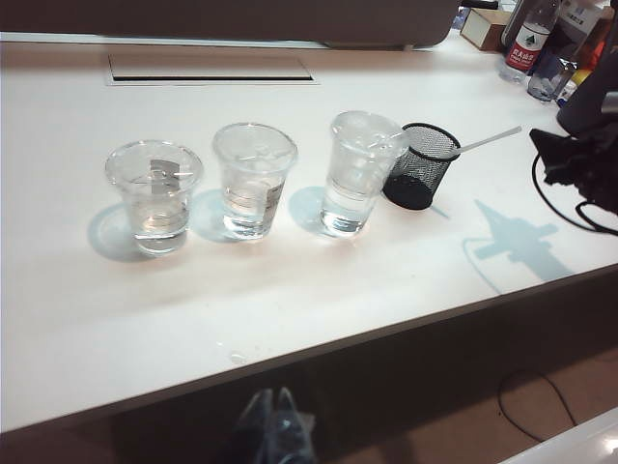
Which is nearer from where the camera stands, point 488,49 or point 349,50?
point 349,50

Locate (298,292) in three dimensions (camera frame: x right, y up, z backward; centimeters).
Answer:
(-2.2, -7.1, -52.1)

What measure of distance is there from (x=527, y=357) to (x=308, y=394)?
749 millimetres

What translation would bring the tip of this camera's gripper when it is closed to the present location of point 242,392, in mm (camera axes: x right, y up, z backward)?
(-189, -388, -1078)

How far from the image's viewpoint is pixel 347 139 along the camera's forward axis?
500 millimetres

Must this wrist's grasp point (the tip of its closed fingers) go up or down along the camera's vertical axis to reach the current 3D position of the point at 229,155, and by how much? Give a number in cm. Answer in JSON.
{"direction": "up", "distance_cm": 12.4}

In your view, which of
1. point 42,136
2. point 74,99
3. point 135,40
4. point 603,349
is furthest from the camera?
point 603,349

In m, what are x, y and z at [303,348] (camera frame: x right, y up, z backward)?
(-0.015, -0.124, -0.470)

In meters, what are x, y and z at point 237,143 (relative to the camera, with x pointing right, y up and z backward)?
(-0.091, 0.101, -0.497)

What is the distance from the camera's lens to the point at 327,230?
0.603 m

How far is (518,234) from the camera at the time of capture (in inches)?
27.01

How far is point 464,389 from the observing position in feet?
4.294

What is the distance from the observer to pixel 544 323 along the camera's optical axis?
1557 millimetres

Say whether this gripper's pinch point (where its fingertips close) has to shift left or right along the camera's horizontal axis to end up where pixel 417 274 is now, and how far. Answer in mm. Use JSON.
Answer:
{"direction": "right", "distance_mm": 143}

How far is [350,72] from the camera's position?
0.972 meters

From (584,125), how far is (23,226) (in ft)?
3.390

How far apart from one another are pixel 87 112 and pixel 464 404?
1194mm

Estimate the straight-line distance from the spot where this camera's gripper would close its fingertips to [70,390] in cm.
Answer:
38.0

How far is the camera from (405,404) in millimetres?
1235

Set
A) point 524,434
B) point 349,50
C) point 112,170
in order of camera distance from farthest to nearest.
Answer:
point 524,434, point 349,50, point 112,170

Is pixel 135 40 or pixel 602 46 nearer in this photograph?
pixel 135 40

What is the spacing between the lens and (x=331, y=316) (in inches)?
19.91

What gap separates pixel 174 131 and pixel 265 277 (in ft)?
1.032

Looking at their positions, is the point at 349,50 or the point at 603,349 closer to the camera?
the point at 349,50

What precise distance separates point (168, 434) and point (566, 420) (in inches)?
44.25

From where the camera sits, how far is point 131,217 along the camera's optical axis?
47.8 centimetres

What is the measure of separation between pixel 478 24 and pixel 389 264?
96.4cm
